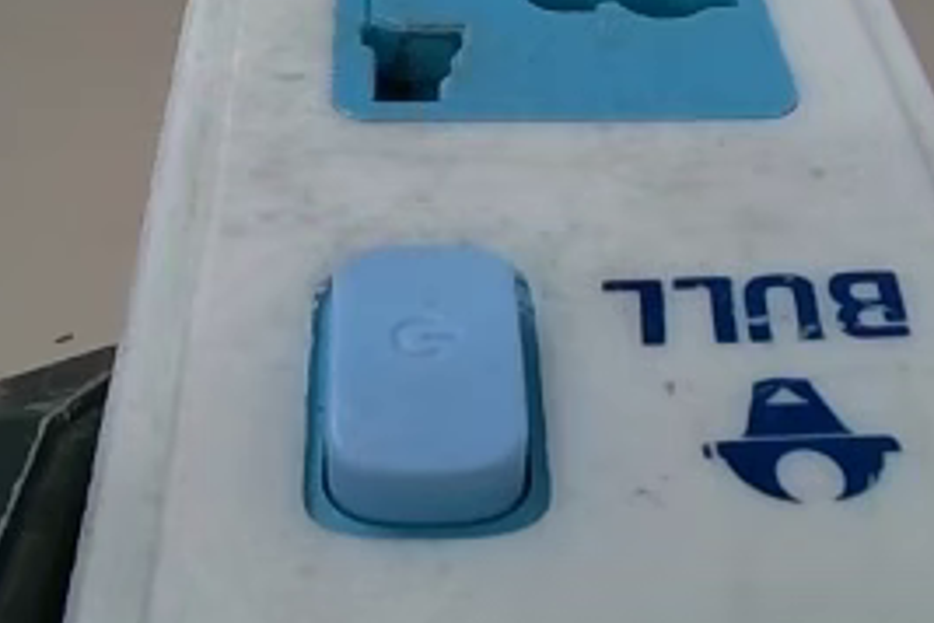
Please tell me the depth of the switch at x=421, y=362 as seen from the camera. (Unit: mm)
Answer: Approx. 70 mm
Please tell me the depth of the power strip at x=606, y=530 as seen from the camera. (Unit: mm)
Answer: Approx. 67 mm
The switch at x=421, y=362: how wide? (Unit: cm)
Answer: Approx. 1.0 cm
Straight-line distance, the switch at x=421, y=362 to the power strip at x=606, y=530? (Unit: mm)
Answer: Approx. 12 mm
